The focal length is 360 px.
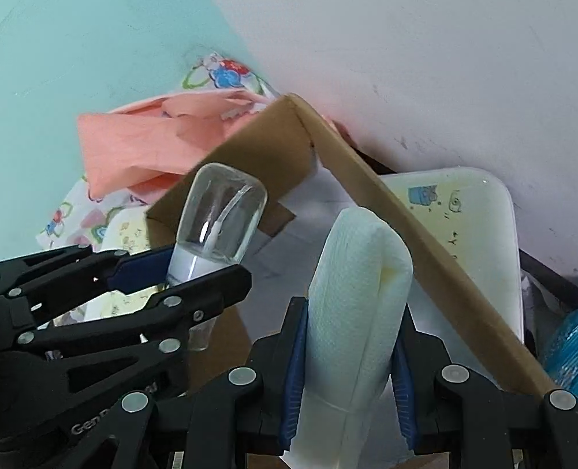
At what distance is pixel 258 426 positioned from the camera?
2.56 inches

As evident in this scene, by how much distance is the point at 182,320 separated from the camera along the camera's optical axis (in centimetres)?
13.9

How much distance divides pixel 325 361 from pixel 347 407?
0.052 ft

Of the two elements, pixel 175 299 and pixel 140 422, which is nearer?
pixel 140 422

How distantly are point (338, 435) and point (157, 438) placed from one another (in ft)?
0.18

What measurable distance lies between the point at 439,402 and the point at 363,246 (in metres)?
0.04

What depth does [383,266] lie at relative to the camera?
3.48 inches

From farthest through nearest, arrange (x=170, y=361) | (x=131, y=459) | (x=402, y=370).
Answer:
(x=170, y=361), (x=402, y=370), (x=131, y=459)

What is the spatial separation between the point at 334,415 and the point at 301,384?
0.02 m

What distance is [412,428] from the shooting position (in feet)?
0.21

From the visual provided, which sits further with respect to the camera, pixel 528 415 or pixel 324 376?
pixel 324 376

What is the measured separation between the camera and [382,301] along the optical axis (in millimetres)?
87

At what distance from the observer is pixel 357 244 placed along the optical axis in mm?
89

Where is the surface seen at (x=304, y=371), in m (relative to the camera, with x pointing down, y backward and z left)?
(0.038, -0.094, -0.003)

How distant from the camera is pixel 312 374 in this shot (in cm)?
9.4

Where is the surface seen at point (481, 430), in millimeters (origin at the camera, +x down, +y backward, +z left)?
(38, -52, -34)

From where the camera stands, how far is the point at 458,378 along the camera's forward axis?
6.9cm

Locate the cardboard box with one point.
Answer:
[407, 237]
